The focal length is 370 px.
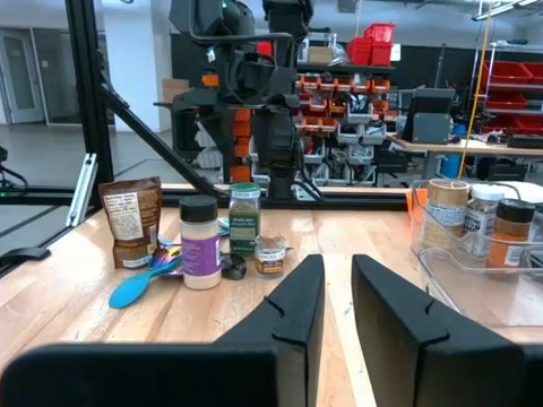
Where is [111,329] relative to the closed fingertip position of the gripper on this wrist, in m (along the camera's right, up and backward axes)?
(-0.181, -0.109, -0.276)

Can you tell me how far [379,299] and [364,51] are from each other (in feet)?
7.614

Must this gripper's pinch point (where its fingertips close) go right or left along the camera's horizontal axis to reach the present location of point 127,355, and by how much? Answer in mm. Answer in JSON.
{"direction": "left", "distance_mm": 33}

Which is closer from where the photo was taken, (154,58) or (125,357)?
(125,357)

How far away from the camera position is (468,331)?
5.9 cm

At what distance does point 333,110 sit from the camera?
2.230 meters

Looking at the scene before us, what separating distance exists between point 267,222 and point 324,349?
0.355 meters

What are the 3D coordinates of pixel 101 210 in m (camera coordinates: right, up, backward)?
(-0.325, -0.014, -0.730)

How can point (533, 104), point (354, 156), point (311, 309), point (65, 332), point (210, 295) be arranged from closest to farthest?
point (311, 309) < point (65, 332) < point (210, 295) < point (354, 156) < point (533, 104)

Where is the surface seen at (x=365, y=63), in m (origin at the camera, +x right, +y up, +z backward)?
(0.566, 0.833, -2.151)

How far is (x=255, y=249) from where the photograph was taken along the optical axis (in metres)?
0.485

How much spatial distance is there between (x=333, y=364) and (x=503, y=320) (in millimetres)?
213

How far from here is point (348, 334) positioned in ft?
1.226

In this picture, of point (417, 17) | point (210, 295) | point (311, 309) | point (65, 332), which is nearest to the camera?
point (311, 309)

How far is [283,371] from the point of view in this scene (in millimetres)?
36

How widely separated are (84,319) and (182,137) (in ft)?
9.969

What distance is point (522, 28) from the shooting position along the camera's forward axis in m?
4.428

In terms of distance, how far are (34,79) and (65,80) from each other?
385 mm

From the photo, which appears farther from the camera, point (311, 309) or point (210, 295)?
point (210, 295)

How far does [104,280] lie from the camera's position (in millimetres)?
476

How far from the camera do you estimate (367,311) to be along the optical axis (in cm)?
8.6

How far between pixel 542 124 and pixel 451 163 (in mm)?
874

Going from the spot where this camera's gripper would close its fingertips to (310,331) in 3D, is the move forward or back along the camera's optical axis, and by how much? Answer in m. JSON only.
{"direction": "back", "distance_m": 0.045}

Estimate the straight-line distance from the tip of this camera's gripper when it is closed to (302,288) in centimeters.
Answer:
3.1

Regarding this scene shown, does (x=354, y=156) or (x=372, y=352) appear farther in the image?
(x=354, y=156)

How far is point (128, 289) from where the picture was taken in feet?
1.440

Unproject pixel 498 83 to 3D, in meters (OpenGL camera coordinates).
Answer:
(2.167, 1.152, -3.328)
